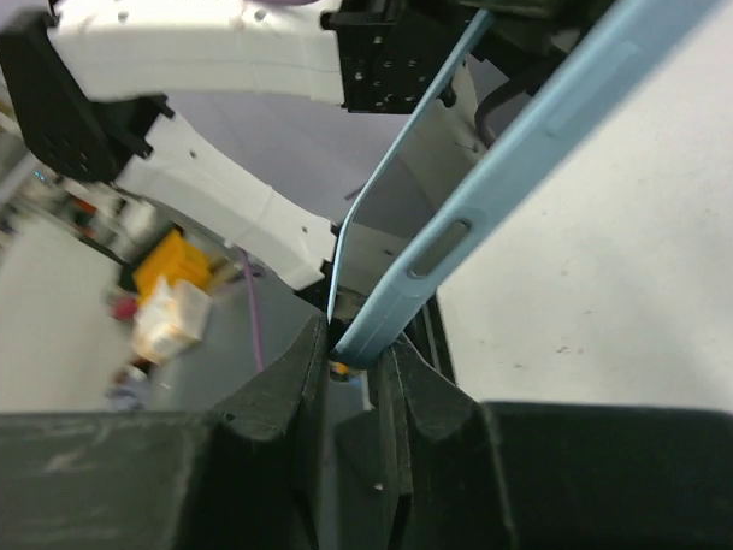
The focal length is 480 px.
Question: Range to pixel x=204, y=10 in millimetres?
Answer: 270 mm.

Question: Looking at this photo, what's the depth of pixel x=719, y=224 in millimetres?
Answer: 398 mm.

Question: How far is pixel x=101, y=111 located from pixel x=204, y=10 in millimetres?
Answer: 113 mm.

Question: Does the gap between the lens and pixel x=148, y=242 exceed 3000 mm? Reply YES or NO.
Answer: NO.

Question: Tell me if pixel x=527, y=241 is farther away than pixel x=365, y=329. Reply YES or NO.
Answer: YES.

Question: Depth of pixel x=16, y=303 from the viewer in millimetres?
Answer: 2329 mm.

Question: Camera-to-pixel x=101, y=111 range in millimetres?
Answer: 326 mm.

